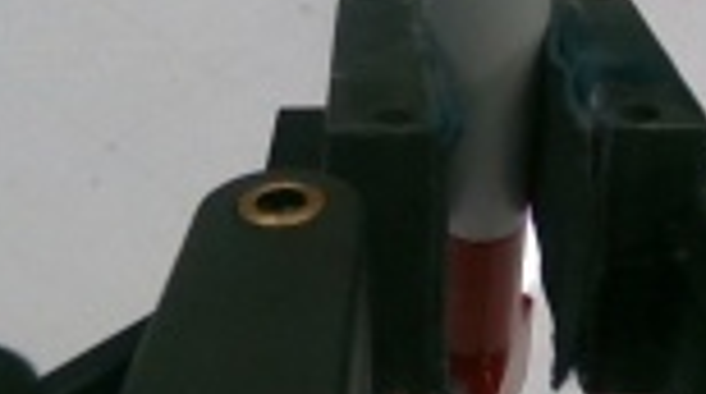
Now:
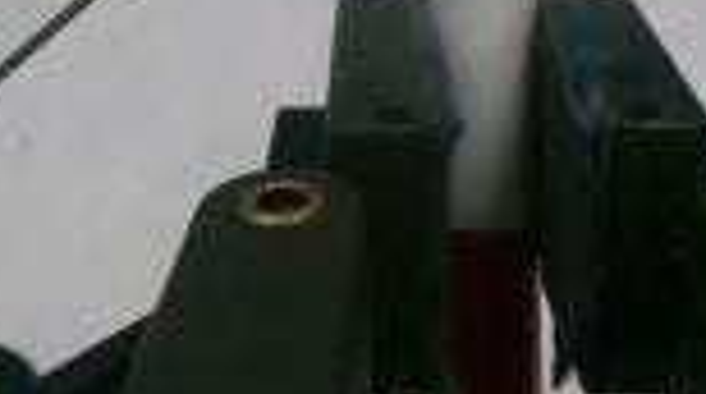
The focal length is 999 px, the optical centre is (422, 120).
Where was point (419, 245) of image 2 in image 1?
on the gripper
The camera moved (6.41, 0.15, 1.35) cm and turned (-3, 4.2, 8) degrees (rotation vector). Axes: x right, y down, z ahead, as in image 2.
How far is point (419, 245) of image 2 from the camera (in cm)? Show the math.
Match in image 1: it moves with the camera, so can't triangulate
Depth by eye ~ 7.6 cm
